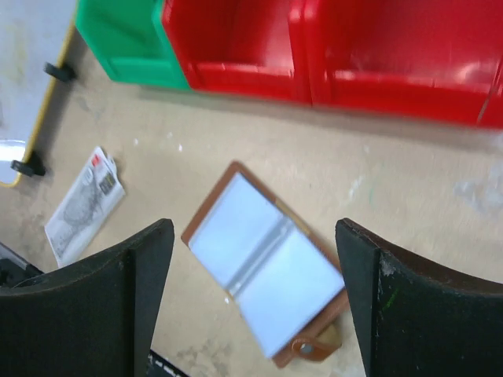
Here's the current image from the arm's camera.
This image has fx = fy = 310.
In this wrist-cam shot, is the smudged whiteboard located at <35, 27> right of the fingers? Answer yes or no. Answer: no
